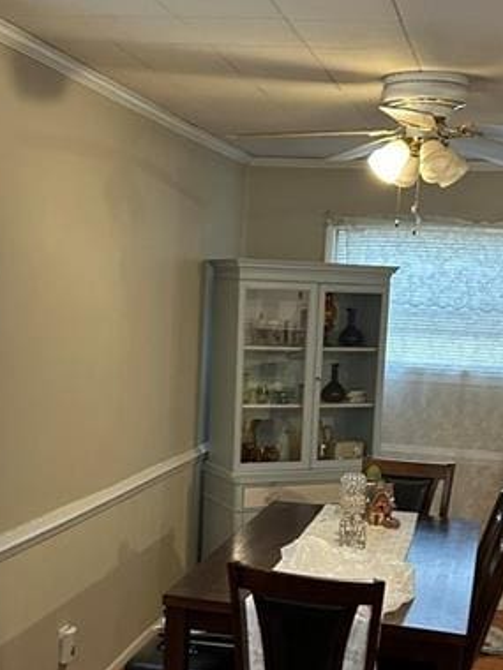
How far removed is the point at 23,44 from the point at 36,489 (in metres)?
1.36

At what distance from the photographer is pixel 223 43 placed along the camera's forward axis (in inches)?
115

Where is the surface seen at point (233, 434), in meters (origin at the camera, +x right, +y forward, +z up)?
(-0.09, 4.73, -0.49)

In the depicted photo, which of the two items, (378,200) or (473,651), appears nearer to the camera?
(473,651)

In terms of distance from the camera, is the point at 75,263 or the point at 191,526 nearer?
the point at 75,263

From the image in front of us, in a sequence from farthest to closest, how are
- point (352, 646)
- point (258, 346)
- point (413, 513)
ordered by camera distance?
1. point (258, 346)
2. point (413, 513)
3. point (352, 646)

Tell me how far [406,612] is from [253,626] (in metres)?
0.44

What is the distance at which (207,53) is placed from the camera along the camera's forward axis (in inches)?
120

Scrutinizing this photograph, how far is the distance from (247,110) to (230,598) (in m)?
2.10

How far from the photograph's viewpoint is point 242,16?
2.61 m

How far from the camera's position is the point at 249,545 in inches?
126

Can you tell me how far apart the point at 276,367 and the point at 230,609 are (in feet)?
7.89

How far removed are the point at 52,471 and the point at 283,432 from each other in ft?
5.98

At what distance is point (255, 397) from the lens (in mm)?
4840

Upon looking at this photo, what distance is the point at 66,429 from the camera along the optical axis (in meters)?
3.36

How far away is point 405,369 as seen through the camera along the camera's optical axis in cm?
521

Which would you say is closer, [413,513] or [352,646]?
[352,646]

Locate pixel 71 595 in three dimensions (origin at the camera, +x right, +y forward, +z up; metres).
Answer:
(-0.66, 3.45, -0.95)

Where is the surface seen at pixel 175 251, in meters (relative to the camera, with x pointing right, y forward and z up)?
(-0.34, 4.41, 0.37)

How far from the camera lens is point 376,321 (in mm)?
4986

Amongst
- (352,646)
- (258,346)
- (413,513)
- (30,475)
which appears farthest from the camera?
(258,346)

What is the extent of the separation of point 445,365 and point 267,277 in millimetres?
1135

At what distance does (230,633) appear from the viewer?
264 cm
